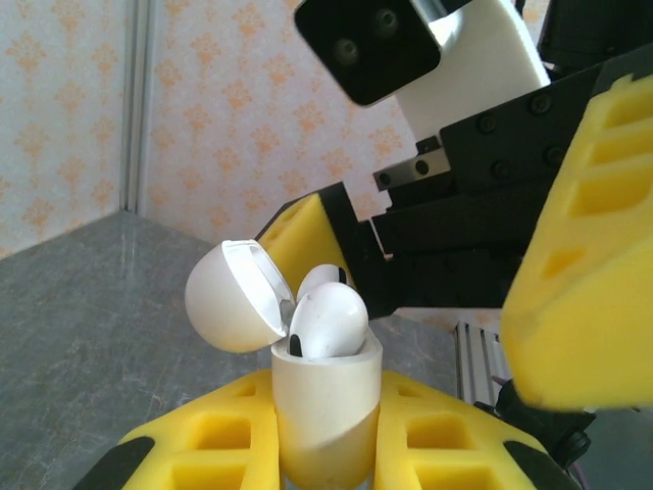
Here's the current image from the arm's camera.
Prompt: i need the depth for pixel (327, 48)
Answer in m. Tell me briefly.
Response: The camera sees pixel (327, 48) at a depth of 0.133 meters.

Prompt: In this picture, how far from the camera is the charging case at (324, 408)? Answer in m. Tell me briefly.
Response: From the viewpoint of this photo, the charging case at (324, 408) is 0.067 meters away.

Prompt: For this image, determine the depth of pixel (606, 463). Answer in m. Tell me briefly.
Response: Looking through the camera, pixel (606, 463) is about 0.546 meters away.

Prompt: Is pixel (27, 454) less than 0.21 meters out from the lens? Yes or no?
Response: no

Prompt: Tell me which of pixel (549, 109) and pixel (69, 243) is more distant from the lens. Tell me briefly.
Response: Of the two, pixel (549, 109) and pixel (69, 243), the farther is pixel (69, 243).

